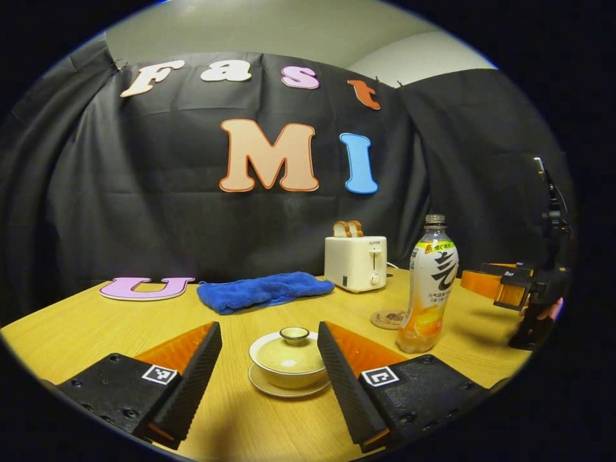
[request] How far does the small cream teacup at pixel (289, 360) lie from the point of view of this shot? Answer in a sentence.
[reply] The picture puts the small cream teacup at pixel (289, 360) at a depth of 14.4cm.
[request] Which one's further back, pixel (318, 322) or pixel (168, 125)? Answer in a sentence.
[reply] From the camera's viewpoint, the farther of pixel (318, 322) and pixel (168, 125) is pixel (168, 125).
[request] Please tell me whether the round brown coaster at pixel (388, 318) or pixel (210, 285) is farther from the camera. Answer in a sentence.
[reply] Looking at the round brown coaster at pixel (388, 318) and pixel (210, 285), the one further back is pixel (210, 285).
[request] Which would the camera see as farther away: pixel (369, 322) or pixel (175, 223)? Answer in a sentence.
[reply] Checking pixel (369, 322) against pixel (175, 223), the farther from the camera turns out to be pixel (175, 223).
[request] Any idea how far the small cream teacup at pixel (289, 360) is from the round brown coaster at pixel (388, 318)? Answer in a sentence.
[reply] The direct distance between the small cream teacup at pixel (289, 360) and the round brown coaster at pixel (388, 318) works out to 27.2cm.
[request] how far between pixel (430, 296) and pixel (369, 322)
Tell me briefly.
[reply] From pixel (430, 296) to pixel (369, 322) it is 17.9cm.
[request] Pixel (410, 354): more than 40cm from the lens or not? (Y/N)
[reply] N
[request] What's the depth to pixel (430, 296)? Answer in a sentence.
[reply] Seen from the camera, pixel (430, 296) lies at a depth of 20.8cm.
